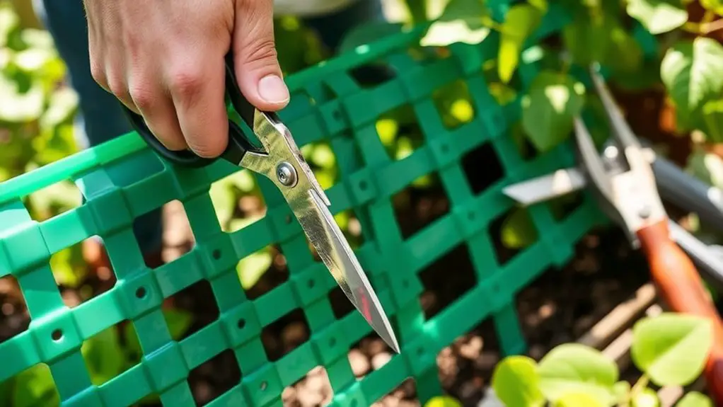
Question: What's the grasp width for the green leaf seen at (671,347)? Answer in centimeters.
Answer: 4.6 cm

Question: From this photo, how wide is the scissor blade seen at (342,263)? Answer in centimeters.
Answer: 1.6 cm

Question: Estimate the physical length of the scissor blade seen at (342,263) from the picture. Answer in centimeters.
Answer: 9.8 cm

Question: Tell me how far into the scene the sunlit leaf seen at (551,108) sits, measured from the camera. Answer in centimeters.
Answer: 79.9 cm

Question: what is distance between the scissor blade seen at (342,263) and the green leaf seen at (671,347)
Answer in centimeters.
Answer: 23.5 cm

Question: Do you think the scissor blade seen at (342,263) or the green leaf seen at (671,347) is closer to the camera?
Answer: the scissor blade

Question: What's the spatial distance between the sunlit leaf seen at (551,108) and the scissors seen at (292,190)? Answer in centimeters.
Answer: 25.7 cm

